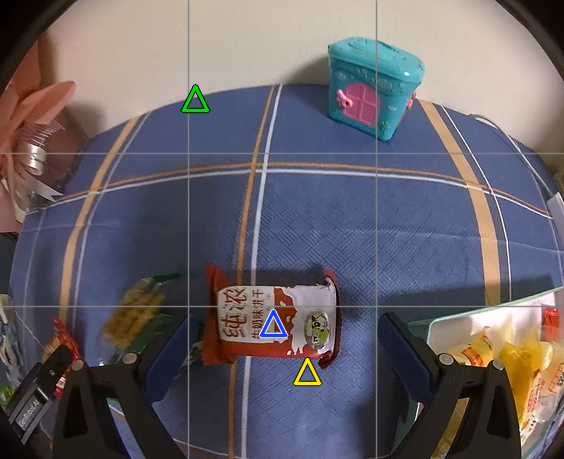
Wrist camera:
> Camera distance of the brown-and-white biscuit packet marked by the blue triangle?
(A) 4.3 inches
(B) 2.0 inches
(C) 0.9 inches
(A) 4.3 inches
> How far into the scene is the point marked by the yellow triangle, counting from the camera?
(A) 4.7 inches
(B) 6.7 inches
(A) 4.7 inches
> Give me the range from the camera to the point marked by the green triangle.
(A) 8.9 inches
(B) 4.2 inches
(A) 8.9 inches
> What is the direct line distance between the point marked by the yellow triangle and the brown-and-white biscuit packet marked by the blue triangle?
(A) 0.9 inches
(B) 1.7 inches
(B) 1.7 inches
